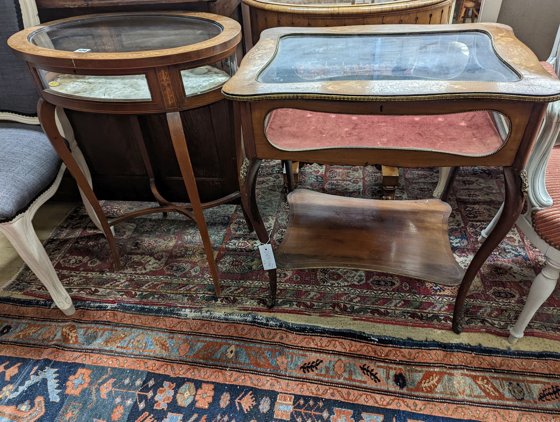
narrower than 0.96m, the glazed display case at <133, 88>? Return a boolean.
true

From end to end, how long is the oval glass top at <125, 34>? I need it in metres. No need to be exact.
0.50m

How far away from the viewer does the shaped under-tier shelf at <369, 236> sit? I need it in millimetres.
1340mm

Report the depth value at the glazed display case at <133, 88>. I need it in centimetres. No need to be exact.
110cm

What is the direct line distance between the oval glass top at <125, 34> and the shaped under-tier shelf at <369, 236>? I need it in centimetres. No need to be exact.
86cm

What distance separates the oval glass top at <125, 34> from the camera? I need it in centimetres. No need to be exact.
119cm

